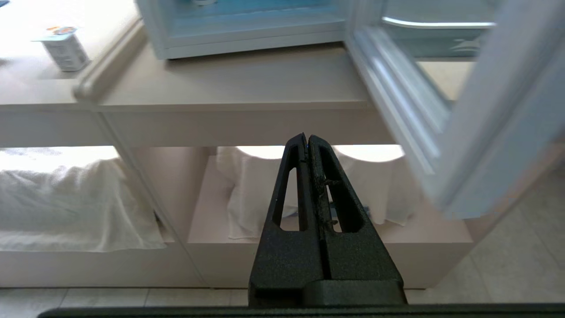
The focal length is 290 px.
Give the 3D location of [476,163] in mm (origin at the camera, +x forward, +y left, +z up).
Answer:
(228, -154, -2)

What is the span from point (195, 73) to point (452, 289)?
3.946ft

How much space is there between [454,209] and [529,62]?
0.453ft

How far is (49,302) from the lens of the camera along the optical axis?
109.6cm

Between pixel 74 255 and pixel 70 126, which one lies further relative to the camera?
pixel 74 255

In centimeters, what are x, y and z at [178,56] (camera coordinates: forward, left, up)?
(51.5, 18.5, 18.7)

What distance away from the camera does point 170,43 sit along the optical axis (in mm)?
495

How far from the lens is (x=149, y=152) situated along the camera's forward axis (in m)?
0.620

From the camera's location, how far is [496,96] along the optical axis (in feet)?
0.643

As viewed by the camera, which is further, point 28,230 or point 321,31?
point 28,230

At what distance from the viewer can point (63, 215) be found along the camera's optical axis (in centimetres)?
82.8

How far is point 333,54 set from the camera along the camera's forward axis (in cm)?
54.0

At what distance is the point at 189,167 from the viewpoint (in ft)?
2.800

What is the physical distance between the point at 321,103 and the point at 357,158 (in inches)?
11.24

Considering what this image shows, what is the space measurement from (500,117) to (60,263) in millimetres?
1187

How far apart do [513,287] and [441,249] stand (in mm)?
544

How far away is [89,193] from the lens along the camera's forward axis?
30.96 inches

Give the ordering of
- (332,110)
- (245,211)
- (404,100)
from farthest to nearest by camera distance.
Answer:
(245,211) > (332,110) > (404,100)

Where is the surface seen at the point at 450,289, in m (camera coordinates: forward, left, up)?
(1.113, -0.649, -0.497)

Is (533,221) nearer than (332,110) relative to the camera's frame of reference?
No

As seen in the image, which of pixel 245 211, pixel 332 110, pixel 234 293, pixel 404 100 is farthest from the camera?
pixel 234 293

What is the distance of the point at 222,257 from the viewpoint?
2.954 feet

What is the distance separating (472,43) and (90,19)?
833 millimetres
